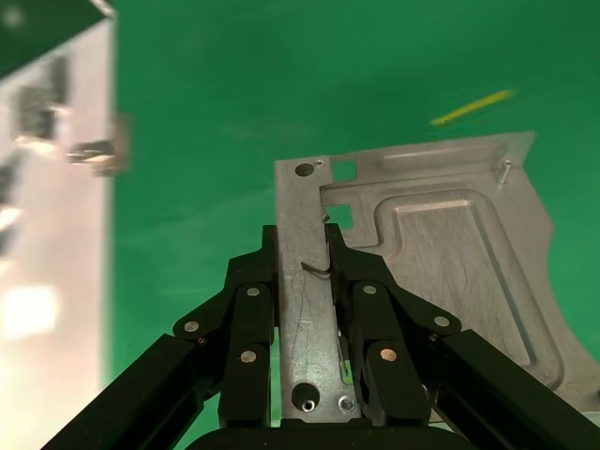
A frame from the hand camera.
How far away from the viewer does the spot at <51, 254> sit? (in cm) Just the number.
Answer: 54.7
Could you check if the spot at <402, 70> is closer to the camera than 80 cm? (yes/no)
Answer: Yes
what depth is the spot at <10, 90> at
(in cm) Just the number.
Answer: 73.0
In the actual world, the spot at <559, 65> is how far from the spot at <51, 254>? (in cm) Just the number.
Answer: 60.8
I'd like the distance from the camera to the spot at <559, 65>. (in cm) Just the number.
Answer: 30.8
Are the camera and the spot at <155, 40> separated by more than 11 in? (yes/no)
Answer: Yes
